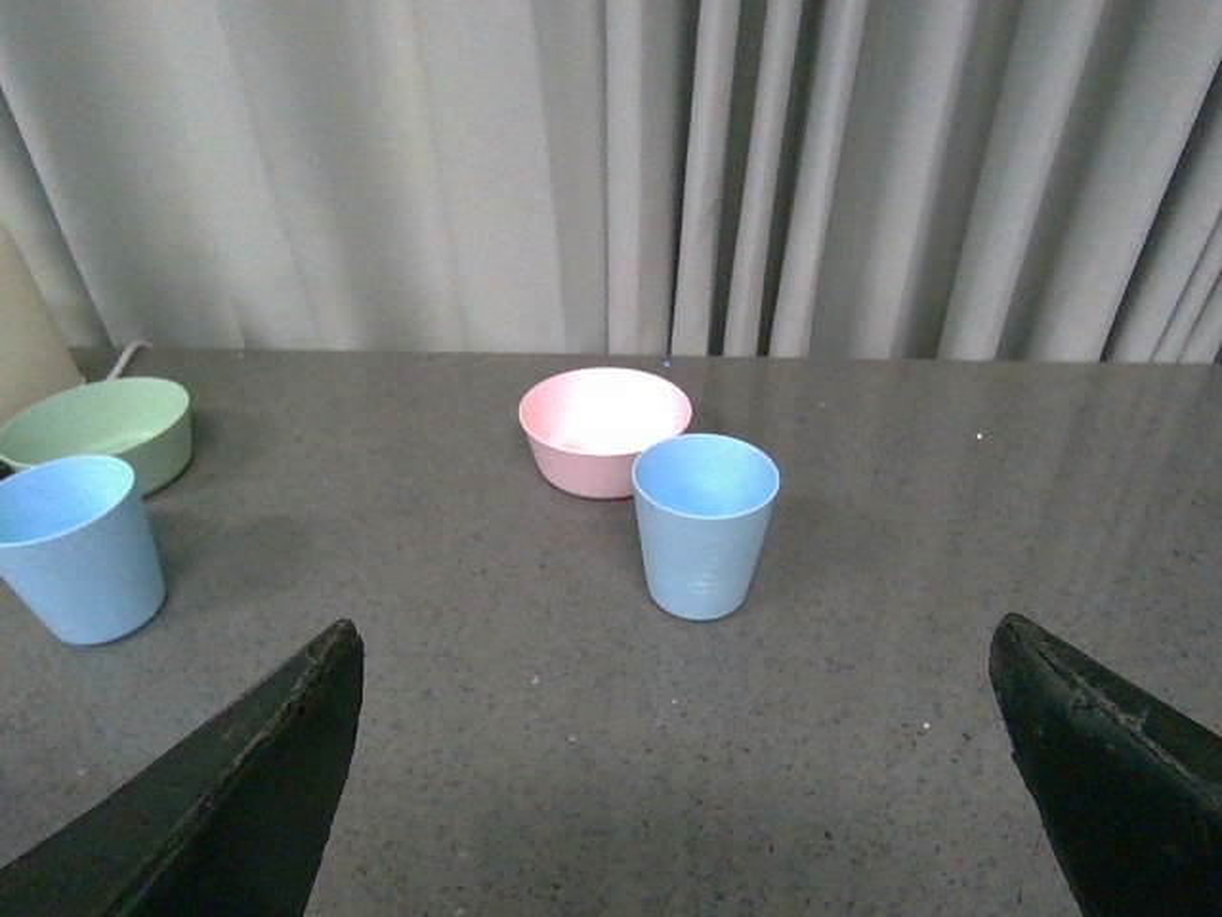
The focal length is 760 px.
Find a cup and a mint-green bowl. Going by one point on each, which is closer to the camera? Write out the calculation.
Cup: pixel (707, 488), depth ~ 43.7 cm
Mint-green bowl: pixel (134, 419), depth ~ 57.9 cm
Compare the depths: 43.7 < 57.9
Answer: cup
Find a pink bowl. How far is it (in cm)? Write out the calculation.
Location: (587, 419)
Edges: (526, 432), (680, 432)
Span in the image = 680 - 526 = 154 px
True span ~ 10.8 cm
Distance = focal length * true span / span in the image = 760 * 10.8 / 154 = 53.3 cm
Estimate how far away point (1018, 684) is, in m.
0.093
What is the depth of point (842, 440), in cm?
57.8
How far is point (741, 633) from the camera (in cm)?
41.1
